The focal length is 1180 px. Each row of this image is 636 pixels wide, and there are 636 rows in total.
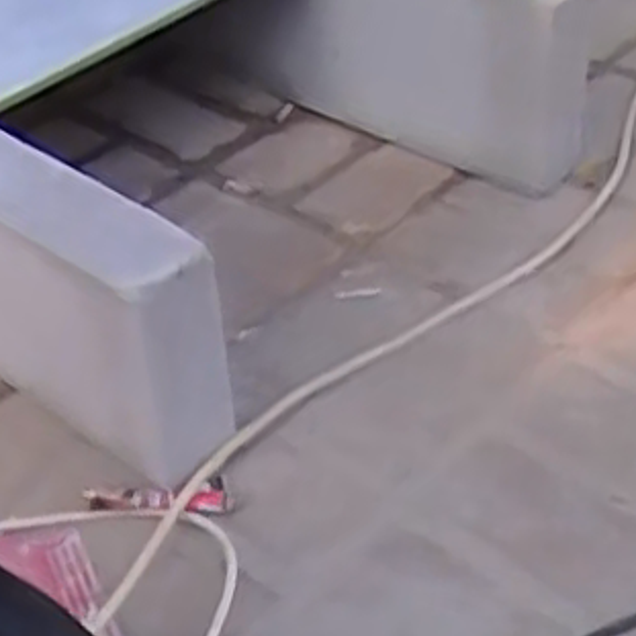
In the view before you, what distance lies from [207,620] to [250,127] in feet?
1.949

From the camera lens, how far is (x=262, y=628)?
2.522 feet

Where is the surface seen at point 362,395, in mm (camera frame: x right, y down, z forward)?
(35, 61, 941)

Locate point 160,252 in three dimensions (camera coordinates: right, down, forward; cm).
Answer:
(-10.1, -4.2, 75.6)

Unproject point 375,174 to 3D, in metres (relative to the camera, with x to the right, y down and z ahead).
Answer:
(0.055, -0.139, 1.154)

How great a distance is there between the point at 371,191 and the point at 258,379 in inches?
9.65

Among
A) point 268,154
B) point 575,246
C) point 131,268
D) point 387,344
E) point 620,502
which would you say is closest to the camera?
point 131,268

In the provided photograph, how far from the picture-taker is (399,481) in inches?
34.47

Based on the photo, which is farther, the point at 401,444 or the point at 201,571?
the point at 401,444

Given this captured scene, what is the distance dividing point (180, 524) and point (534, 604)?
0.810ft

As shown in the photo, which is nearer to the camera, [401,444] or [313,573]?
[313,573]

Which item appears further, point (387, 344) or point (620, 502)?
point (387, 344)

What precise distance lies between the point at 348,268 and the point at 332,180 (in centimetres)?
12.3

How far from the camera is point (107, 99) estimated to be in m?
1.314

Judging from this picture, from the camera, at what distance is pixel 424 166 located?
3.748 feet

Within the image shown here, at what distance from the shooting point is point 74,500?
2.870 feet

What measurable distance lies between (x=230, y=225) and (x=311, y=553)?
1.397ft

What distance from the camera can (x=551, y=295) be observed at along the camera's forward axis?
1008 millimetres

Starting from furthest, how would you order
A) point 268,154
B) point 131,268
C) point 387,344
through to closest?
point 268,154, point 387,344, point 131,268

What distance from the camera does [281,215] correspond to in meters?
1.134

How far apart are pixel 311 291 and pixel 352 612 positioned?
1.158ft

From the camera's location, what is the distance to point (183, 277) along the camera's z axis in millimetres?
769

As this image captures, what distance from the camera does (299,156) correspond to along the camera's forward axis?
3.884 ft
